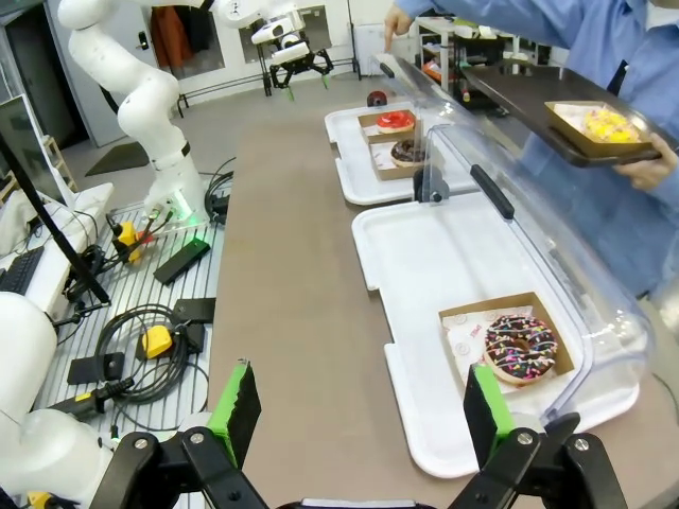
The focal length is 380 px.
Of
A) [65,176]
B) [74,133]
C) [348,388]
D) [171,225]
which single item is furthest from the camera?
[74,133]

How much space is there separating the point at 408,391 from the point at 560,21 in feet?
2.252

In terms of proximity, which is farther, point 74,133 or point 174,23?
point 74,133

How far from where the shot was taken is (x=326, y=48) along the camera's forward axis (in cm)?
378.5

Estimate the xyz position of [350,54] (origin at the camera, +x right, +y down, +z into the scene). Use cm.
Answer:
(11.4, -233.7, 387.3)

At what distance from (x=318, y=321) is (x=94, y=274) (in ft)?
2.255

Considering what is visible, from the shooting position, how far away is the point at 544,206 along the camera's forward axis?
1.279 feet

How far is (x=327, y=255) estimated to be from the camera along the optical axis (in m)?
0.642

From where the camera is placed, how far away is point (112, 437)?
525 millimetres

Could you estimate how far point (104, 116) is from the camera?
3.610 meters

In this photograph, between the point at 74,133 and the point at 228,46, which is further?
the point at 74,133

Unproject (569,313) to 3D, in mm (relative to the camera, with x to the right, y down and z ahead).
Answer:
(195, 43, 287)

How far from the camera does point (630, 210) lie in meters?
0.481

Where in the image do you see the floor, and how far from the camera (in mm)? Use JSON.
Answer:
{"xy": [278, 104], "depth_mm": 3487}

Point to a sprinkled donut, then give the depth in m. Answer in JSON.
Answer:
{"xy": [520, 346], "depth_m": 0.420}

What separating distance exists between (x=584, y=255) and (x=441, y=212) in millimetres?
343

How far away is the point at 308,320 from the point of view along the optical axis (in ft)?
1.791

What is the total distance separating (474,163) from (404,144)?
1.395 ft

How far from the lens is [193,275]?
34.29 inches
